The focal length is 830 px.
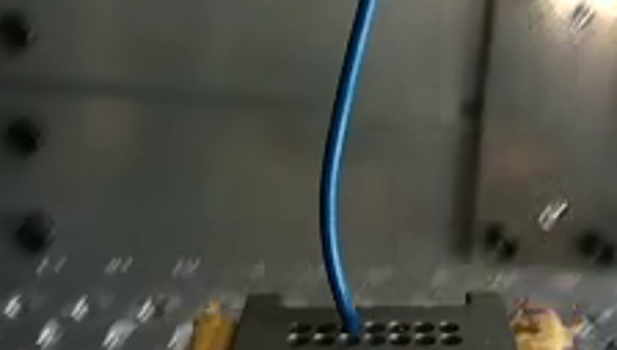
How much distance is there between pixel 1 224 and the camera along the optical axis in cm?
25.3

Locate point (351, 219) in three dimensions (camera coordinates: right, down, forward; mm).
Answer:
(13, 13, 253)

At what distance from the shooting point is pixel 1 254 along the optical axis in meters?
0.256

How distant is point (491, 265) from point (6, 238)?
0.482ft

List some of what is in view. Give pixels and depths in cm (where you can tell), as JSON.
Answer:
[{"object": "blue cable", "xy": [340, 119]}, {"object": "plate", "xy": [563, 106], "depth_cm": 23.9}]

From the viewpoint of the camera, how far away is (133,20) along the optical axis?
238 millimetres

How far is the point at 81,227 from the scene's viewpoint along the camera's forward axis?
25.3cm

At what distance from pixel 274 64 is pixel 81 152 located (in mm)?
62

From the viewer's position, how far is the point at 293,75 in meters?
0.242

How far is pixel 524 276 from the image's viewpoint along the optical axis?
0.835 feet

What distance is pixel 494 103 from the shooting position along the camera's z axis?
0.786ft

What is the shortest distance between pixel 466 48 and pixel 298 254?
80 mm

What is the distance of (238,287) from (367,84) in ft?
0.246

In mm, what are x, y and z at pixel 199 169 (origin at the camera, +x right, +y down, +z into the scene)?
(-32, -2, 249)

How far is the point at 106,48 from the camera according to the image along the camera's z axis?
240 millimetres
